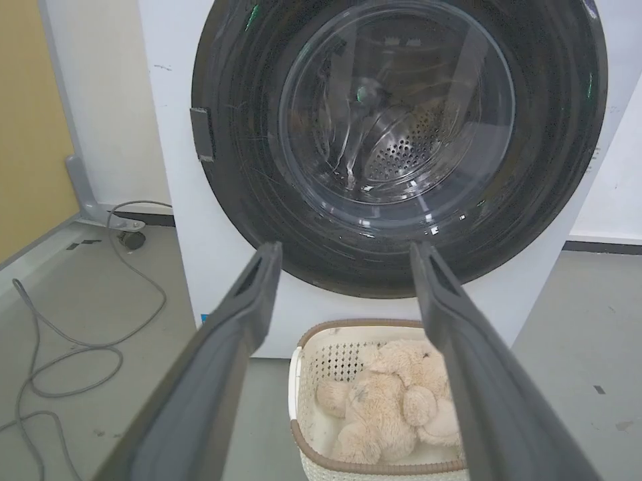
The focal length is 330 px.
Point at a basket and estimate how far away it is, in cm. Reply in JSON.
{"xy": [324, 358], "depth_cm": 58.7}
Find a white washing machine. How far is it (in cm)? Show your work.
Pixel: (378, 124)
Endpoints: (168, 178), (593, 178)
Size in the image = 593 - 168 = 425 px
True size ≈ 60.5 cm
Distance from the camera = focal length × true size / size in the image = 330 × 60.5 / 425 = 47.0 cm
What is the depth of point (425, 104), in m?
0.453
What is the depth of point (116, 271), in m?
0.877
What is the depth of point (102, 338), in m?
0.685
